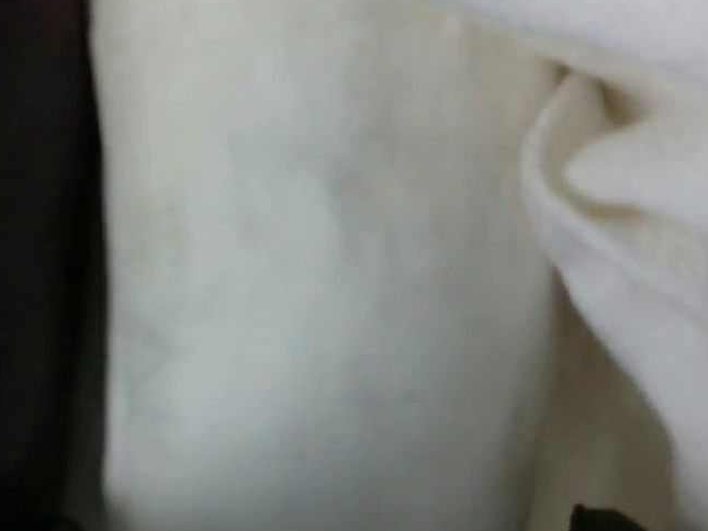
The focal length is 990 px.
Tell me the distance between the camera and pixel 383,375. Answer in inches. No need to be exact.
about 4 inches
In this picture, how far from the camera is the white vegetable located at 315,298? Answer in inches. No need to be exact.
about 4 inches
quick check: pixel 163,127 or pixel 561,461 closer to cam?
pixel 163,127
Estimate depth: pixel 296,391. Answer in inches. No need to be exact.
about 4 inches
